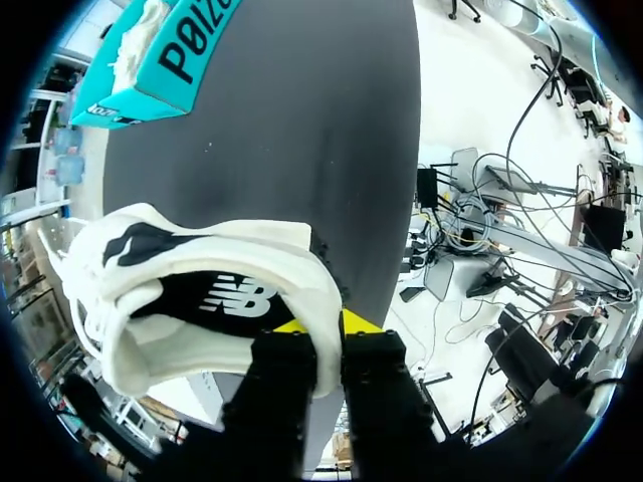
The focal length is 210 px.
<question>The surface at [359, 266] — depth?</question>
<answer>358mm or so.</answer>
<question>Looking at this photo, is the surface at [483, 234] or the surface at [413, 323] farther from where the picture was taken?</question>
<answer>The more distant is the surface at [413, 323].</answer>
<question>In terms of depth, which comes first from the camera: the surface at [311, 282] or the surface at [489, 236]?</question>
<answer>The surface at [311, 282], I think.</answer>
